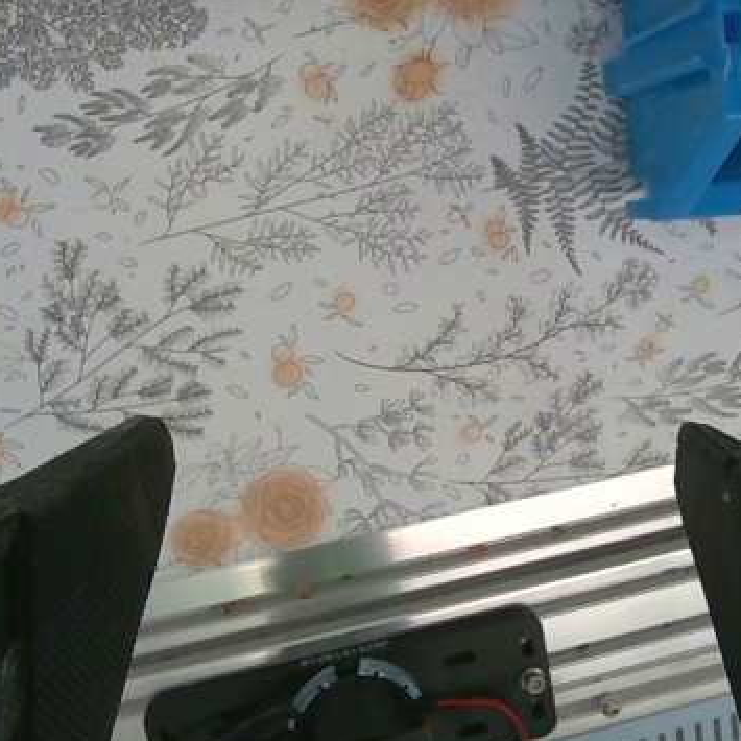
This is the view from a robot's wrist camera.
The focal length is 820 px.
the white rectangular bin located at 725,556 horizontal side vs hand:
White rectangular bin not visible
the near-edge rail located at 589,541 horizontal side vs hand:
right
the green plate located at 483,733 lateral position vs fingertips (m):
Not found
